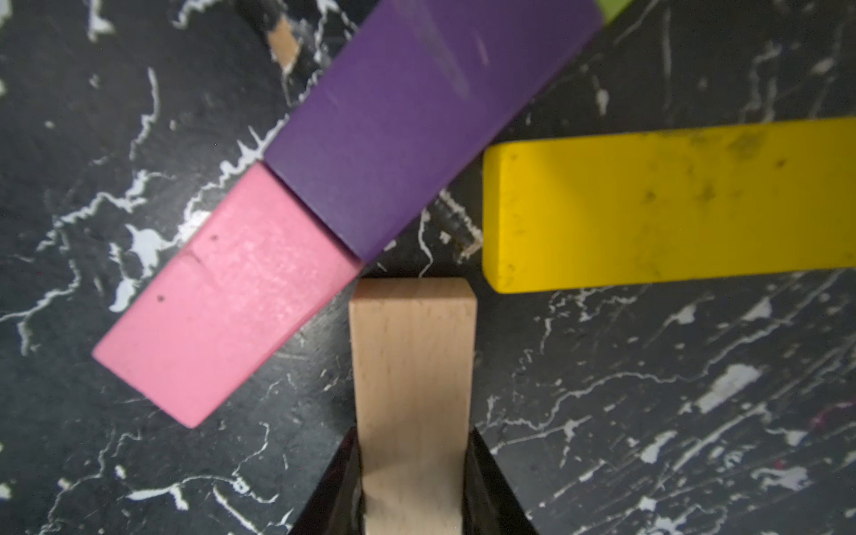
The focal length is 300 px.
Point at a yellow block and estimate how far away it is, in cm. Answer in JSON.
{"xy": [671, 204], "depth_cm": 6.1}
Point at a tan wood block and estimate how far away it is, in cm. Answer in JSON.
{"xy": [411, 361], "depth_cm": 6.9}
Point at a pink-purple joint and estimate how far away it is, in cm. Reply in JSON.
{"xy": [352, 260], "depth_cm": 6.3}
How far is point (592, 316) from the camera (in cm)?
8.4
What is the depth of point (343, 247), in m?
0.06
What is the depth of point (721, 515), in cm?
11.1
